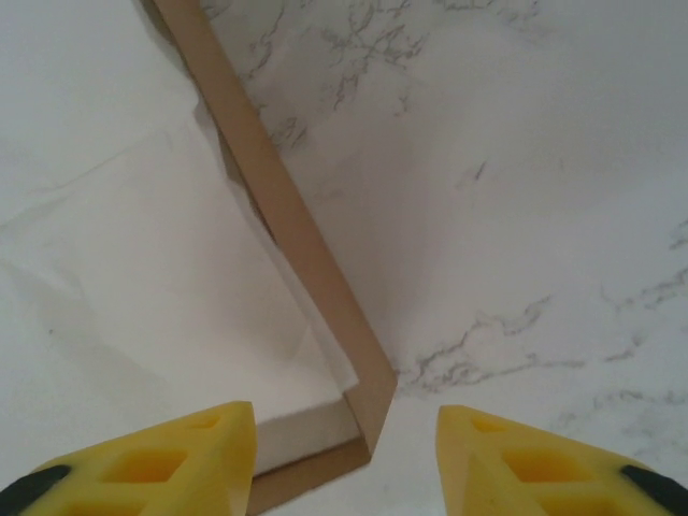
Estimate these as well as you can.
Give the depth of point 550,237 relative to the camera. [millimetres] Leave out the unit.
146
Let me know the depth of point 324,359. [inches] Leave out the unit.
4.1
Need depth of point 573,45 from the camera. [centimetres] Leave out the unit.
14.2
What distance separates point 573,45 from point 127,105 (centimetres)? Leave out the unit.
14.5
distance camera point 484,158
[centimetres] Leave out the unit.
15.0
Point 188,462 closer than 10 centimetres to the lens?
Yes
